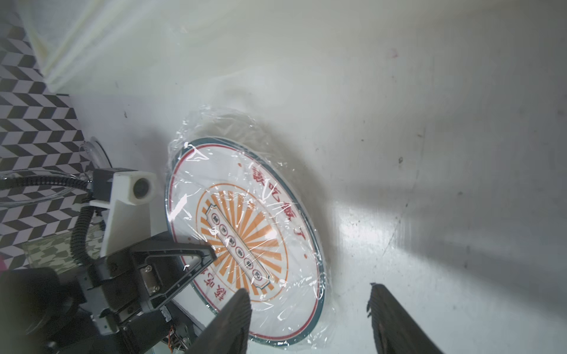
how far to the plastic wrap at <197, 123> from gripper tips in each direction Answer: left 9.1 centimeters, up 4.9 centimeters and forward 12.7 centimeters
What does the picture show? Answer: A robot gripper and a round, flat item in clear plastic on a pale surface, with another robot arm at the left.
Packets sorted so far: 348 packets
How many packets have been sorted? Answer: 348 packets
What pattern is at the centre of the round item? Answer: Orange sunburst rays
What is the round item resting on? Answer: The round item is on a pale, flat surface.
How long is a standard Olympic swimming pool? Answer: 50 metres
